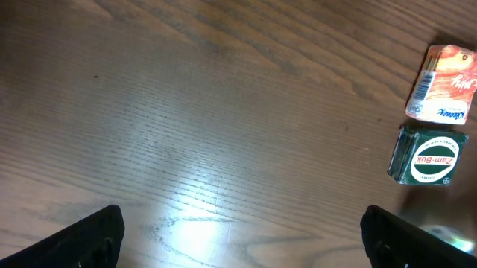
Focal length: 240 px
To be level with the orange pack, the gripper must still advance 0.16 m.
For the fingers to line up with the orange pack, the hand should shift 0.20 m right.
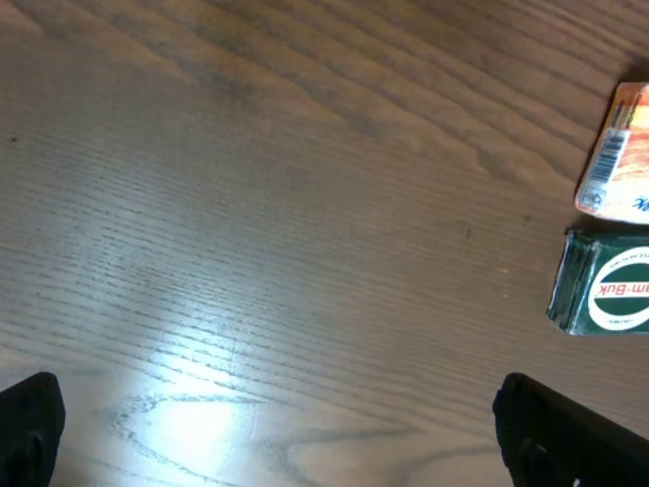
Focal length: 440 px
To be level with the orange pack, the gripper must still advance 0.16 m.
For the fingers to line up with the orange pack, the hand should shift 0.20 m right.
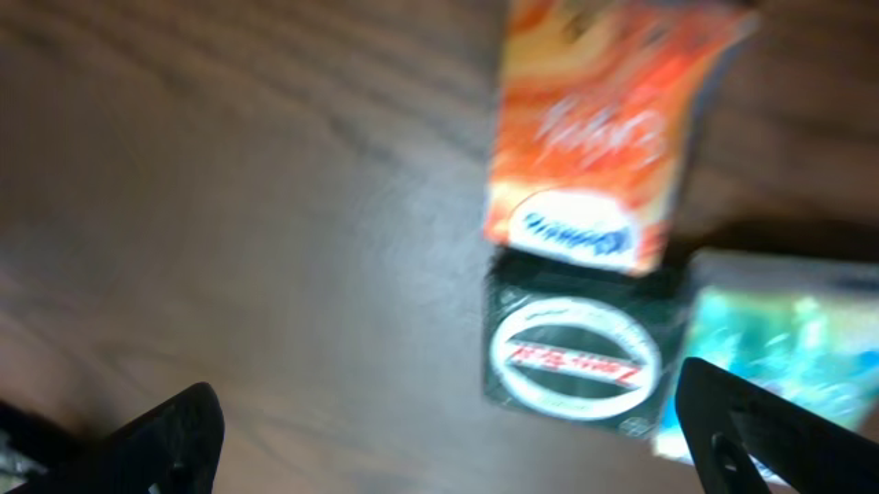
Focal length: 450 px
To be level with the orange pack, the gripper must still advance 0.04 m.
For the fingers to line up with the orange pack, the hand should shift 0.04 m right.
